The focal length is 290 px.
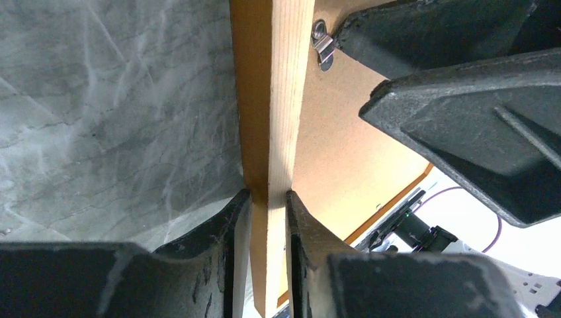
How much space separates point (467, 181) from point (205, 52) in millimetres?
96

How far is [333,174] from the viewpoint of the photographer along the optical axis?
212mm

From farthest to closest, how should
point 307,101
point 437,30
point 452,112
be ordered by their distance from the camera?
point 307,101 > point 437,30 > point 452,112

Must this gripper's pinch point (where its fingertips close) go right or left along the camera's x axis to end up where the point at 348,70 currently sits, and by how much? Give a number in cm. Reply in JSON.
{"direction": "right", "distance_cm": 3.9}

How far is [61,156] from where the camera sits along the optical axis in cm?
7.9

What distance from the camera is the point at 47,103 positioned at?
6.9 centimetres

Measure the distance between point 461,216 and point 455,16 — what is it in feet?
2.984

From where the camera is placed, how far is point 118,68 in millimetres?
74

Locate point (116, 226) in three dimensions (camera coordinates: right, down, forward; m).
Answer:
(-0.063, 0.025, 0.109)

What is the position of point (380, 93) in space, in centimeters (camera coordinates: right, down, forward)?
(2.7, -1.8, 7.8)

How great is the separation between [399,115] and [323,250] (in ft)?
0.140

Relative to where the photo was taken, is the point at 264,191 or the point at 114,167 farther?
the point at 264,191

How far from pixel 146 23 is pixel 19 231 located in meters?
0.072

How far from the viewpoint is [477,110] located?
0.260 ft

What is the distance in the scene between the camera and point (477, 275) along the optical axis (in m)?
0.033

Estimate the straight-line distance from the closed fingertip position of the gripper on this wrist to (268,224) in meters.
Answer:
0.017

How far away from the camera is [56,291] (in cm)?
3.1

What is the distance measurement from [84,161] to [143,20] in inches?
1.76

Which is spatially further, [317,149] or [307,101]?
[317,149]

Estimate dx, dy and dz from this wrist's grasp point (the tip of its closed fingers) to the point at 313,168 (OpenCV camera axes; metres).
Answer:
(0.028, -0.013, 0.033)

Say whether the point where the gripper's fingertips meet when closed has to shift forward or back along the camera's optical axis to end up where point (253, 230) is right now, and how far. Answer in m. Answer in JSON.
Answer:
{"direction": "forward", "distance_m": 0.024}

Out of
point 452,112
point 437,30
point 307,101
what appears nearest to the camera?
point 452,112

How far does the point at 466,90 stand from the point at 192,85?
0.079m

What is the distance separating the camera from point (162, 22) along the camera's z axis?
0.244 ft

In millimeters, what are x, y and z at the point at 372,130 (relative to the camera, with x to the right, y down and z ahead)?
(68, -22, 207)

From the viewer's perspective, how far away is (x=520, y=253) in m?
0.745
